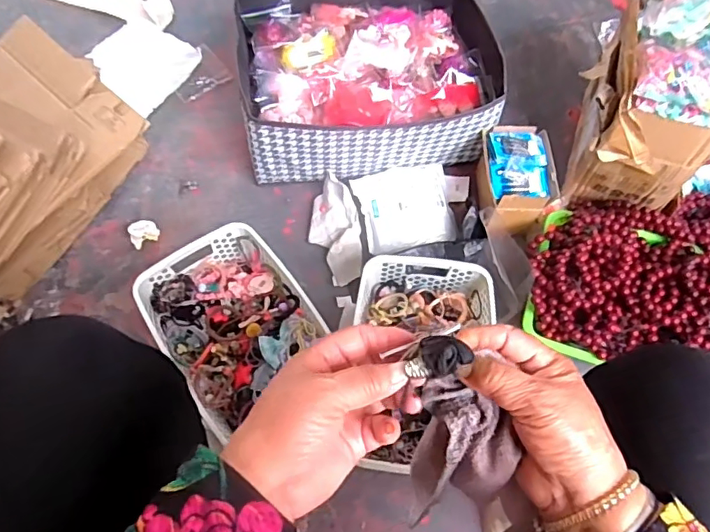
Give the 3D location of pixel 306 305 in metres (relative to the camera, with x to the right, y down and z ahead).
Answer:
(-0.067, 0.057, 0.775)

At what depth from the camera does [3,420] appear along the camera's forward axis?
14.80 inches

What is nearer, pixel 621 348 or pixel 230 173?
pixel 621 348

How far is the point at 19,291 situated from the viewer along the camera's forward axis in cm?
86.9

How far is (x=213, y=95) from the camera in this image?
104.1 cm

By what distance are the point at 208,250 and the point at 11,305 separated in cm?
29.9

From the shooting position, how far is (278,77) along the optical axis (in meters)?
0.902

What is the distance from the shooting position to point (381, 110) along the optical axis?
874 millimetres

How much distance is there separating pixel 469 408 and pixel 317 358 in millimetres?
100

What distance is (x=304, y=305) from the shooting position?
78.3cm

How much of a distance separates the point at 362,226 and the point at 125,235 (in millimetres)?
397

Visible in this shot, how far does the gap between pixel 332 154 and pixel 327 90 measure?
10.9cm

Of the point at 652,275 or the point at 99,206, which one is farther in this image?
the point at 99,206

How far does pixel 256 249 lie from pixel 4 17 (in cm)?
79.4

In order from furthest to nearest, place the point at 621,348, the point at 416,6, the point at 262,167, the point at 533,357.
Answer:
the point at 416,6 → the point at 262,167 → the point at 621,348 → the point at 533,357

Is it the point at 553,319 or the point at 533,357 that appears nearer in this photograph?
the point at 533,357

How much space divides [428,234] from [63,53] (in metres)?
0.717

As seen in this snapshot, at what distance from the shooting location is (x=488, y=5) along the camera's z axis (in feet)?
3.843

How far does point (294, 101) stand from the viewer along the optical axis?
880 millimetres

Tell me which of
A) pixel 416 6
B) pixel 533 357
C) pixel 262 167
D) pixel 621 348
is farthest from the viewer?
pixel 416 6

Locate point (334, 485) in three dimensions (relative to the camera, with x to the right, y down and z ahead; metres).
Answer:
(-0.011, 0.128, 0.317)

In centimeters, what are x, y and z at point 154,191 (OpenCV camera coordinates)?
(-34.7, -13.0, 96.0)

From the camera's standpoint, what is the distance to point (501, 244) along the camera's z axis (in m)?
0.833
